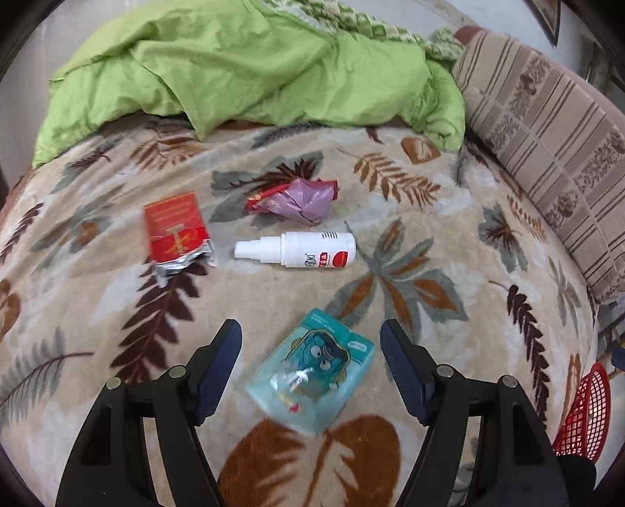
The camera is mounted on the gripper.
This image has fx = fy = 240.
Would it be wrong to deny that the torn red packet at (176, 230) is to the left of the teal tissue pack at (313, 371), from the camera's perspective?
yes
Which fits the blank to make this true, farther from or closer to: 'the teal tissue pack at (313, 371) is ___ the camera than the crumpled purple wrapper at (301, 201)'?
closer to
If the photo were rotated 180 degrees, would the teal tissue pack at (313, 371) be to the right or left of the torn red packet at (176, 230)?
left
